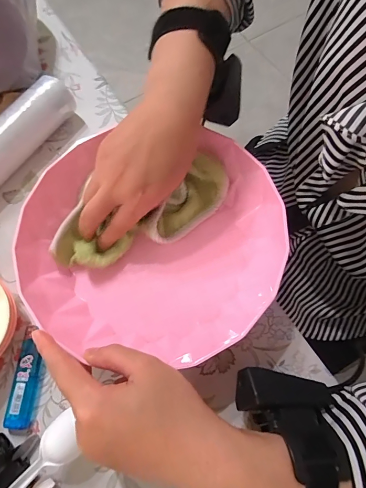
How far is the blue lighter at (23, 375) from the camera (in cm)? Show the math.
Endpoints: (32, 326), (8, 430)
Real size ≈ 9.6 cm
Apparent size = √((32 - 8)² + (430 - 326)²) = 107 px
Focal length ≈ 340 px
Depth = focal length × real size / apparent size = 340 × 9.6 / 107 = 30.5 cm
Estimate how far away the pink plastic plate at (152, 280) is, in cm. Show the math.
Endpoints: (13, 245), (289, 245)
Real size ≈ 26.4 cm
Apparent size = 289 - 13 = 276 px
Depth = focal length × real size / apparent size = 340 × 26.4 / 276 = 32.5 cm
